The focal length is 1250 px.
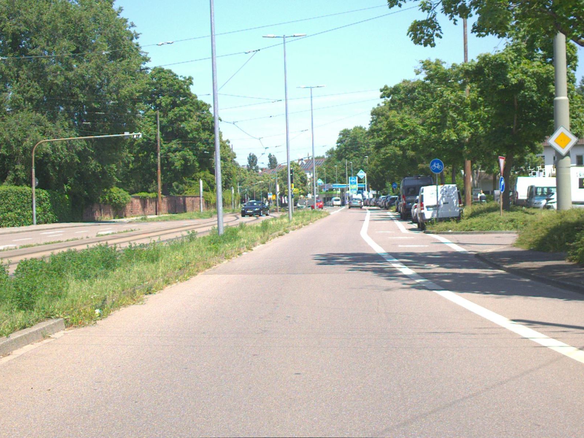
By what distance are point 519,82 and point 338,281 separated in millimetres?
29594

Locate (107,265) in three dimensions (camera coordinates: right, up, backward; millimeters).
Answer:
(-3004, -758, -20294)

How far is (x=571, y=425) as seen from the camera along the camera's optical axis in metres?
8.39

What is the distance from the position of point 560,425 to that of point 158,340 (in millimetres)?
5656

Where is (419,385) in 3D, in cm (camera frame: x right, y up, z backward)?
(104, -134, -1019)

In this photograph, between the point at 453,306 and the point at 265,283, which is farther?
the point at 265,283

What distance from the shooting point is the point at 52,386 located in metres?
10.0

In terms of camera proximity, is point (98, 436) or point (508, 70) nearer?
point (98, 436)

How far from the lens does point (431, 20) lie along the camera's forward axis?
2727 cm

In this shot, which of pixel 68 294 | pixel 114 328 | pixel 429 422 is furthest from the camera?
pixel 68 294

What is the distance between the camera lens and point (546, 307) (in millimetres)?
16547

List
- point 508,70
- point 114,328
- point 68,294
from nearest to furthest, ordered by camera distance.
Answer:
point 114,328 → point 68,294 → point 508,70

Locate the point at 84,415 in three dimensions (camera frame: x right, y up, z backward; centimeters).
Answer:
(-146, -137, -880)

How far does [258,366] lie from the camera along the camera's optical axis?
11162 millimetres

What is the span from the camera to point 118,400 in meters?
9.40

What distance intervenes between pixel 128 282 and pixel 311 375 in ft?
28.1

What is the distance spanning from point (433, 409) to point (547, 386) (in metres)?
1.41

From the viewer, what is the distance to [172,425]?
8.34 meters

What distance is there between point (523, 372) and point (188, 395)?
304cm

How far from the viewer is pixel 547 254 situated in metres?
27.0

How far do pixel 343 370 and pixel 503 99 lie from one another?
40.5 metres

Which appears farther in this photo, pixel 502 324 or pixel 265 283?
pixel 265 283

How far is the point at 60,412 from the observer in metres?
8.86
